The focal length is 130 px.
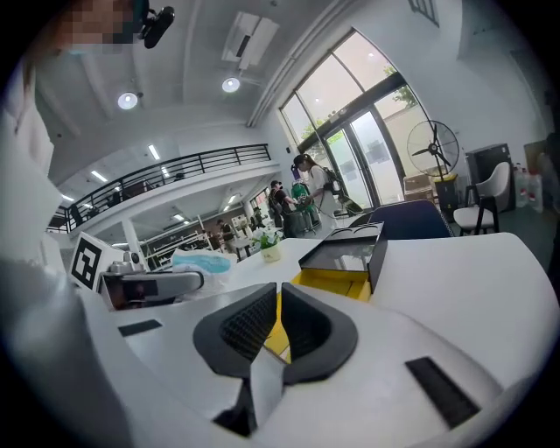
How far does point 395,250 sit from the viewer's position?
1.050ft

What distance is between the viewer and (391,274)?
0.249 metres

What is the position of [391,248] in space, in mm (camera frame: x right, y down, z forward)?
(353, 94, 344)

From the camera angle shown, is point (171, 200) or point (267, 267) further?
point (171, 200)

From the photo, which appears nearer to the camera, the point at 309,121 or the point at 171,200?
the point at 171,200

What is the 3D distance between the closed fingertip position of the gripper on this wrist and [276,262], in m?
0.563

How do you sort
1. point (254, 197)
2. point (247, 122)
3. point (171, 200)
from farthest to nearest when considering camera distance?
1. point (254, 197)
2. point (247, 122)
3. point (171, 200)

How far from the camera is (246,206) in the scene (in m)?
6.765

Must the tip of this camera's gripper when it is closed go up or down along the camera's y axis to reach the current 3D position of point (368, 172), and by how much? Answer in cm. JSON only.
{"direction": "up", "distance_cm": 115.5}

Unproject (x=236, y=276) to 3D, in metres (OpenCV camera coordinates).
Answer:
(-0.227, 0.297, 0.634)

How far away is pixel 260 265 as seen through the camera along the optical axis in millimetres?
677

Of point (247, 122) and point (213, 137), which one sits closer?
point (213, 137)

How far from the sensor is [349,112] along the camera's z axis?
2.422 metres

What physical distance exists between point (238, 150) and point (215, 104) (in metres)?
2.326

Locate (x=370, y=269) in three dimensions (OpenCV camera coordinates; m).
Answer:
(0.182, 0.102, 0.229)

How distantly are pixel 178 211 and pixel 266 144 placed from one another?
4.389 metres

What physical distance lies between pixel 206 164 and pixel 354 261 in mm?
4783

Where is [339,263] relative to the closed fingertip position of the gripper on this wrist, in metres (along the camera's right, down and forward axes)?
(0.152, 0.058, 0.192)

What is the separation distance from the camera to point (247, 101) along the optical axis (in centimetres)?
436.6

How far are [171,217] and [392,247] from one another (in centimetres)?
605.3

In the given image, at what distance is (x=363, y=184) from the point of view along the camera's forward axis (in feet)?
9.737

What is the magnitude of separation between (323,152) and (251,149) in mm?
2699

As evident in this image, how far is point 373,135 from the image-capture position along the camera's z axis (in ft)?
7.592

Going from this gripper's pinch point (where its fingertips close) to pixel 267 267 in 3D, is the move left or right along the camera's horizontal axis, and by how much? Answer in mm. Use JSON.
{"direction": "left", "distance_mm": 58}

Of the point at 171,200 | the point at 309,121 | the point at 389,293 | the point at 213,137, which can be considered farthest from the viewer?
the point at 213,137

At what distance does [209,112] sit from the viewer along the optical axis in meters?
3.865

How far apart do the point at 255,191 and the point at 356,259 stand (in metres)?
6.352
